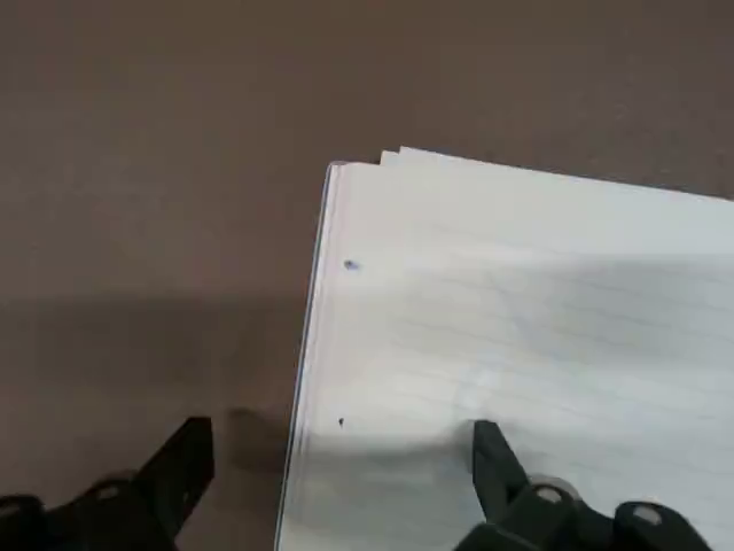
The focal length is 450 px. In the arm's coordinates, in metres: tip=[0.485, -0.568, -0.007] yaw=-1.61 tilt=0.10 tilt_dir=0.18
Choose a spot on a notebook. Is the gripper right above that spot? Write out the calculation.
Notebook: pixel (554, 307)
Spot straight below the gripper: (345, 426)
Gap right in the picture ~ 0.067 m
Gap up in the picture ~ 0.043 m
Picture right, in the arm's axes = (cos(yaw), sin(yaw)) = (cos(-1.61), sin(-1.61)) = (-0.039, -0.999)
Picture up, in the arm's axes = (-sin(yaw), cos(yaw)) = (0.999, -0.039)
Move = gap right * picture right + gap up * picture up = 0.067 * (-0.039, -0.999) + 0.043 * (0.999, -0.039) = (0.040, -0.069) m
New position = tip + move = (0.485, -0.568) + (0.040, -0.069) = (0.525, -0.637) m
Length of the move = sqrt(0.040**2 + (-0.069)**2) = 0.080 m
Lined up (within 0.02 m)? 0.080 >= 0.02, so no
